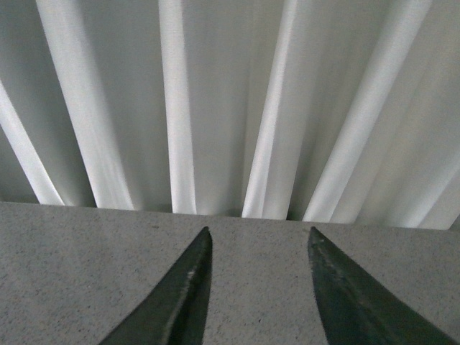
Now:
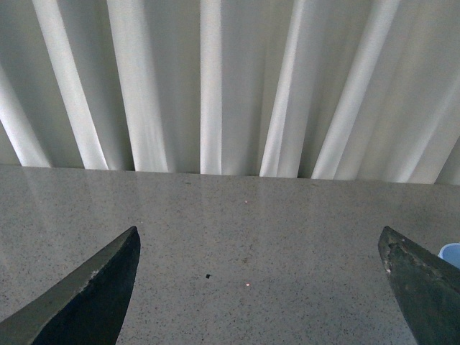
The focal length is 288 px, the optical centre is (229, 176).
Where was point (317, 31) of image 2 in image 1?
[310, 54]
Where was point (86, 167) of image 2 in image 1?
[40, 203]
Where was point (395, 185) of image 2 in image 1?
[402, 231]
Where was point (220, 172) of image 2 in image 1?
[195, 212]
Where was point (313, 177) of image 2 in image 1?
[305, 219]
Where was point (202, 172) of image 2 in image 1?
[174, 211]
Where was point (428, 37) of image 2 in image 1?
[454, 62]
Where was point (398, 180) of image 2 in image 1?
[406, 224]
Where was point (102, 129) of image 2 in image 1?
[51, 162]
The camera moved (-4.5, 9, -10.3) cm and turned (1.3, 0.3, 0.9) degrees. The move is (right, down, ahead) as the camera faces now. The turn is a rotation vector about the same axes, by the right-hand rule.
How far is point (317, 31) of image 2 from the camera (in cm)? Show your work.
Match in image 1: (310, 54)
Lens distortion: small
With the camera's turn undone = (310, 54) rotated by (-1.3, -0.3, -0.9) degrees = (306, 61)
Parallax in y = 61 - 31 = 30 px
Pixels from centre = 61 - 176 = -115 px
Depth = (focal length * move down - pixels from centre * move ahead) / parallax = (288 * 9 - (-115) * (-10.3)) / 30 = (2592 - 1184.5) / 30 = 1407.5 / 30 = 46.9 cm
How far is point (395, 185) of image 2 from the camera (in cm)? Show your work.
Match in image 1: (402, 231)
Lens distortion: small
With the camera's turn undone = (402, 231) rotated by (-1.3, -0.3, -0.9) degrees = (402, 235)
Parallax in y = 235 - 185 = 50 px
Pixels from centre = 235 - 176 = 59 px
Depth = (focal length * move down - pixels from centre * move ahead) / parallax = (288 * 9 - 59 * (-10.3)) / 50 = (2592 - (-607.7)) / 50 = 3199.7 / 50 = 64.0 cm
